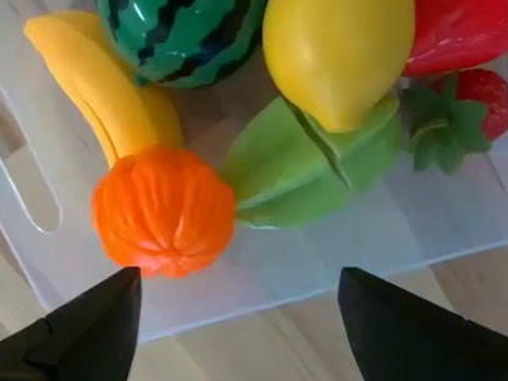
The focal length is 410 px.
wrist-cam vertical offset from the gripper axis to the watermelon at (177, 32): Up by 2.6 inches.
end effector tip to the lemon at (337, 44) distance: 2.8 inches.
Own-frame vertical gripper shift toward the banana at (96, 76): Up.
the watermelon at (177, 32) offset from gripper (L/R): Left by 0.8 inches.
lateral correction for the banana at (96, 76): Left by 2.1 inches.
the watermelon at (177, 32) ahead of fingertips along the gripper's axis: 1.6 inches.
